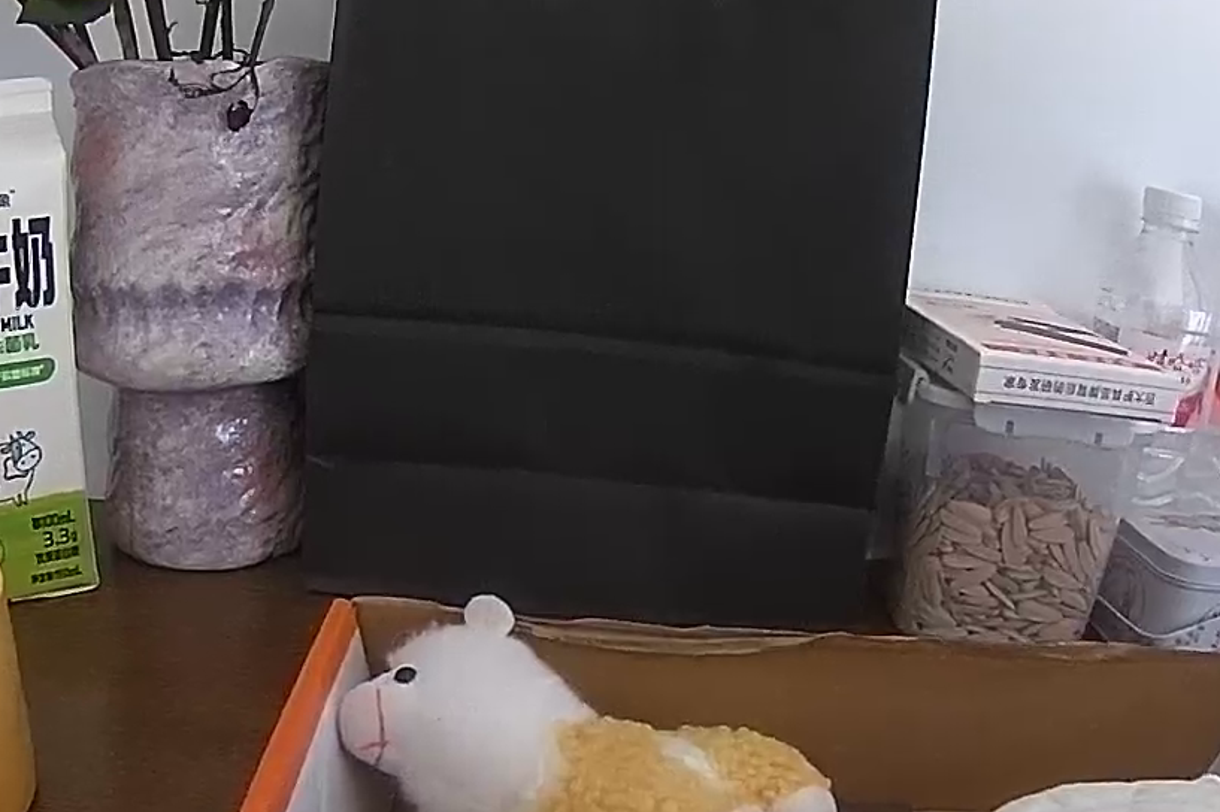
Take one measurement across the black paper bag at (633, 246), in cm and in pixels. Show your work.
Real size ~ 25.0 cm
Opposite edges: (316, 217), (908, 273)
Apparent size = sqrt((908 - 316)**2 + (273 - 217)**2) = 595 px
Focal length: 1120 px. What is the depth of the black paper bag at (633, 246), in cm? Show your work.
Distance from the camera = focal length * real size / apparent size = 1120 * 25.0 / 595 = 47.1 cm
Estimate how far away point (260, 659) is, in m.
0.44
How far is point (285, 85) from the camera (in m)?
0.44
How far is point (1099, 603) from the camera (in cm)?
50.9
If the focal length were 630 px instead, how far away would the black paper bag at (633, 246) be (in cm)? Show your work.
Distance from the camera = focal length * real size / apparent size = 630 * 25.0 / 595 = 26.5 cm
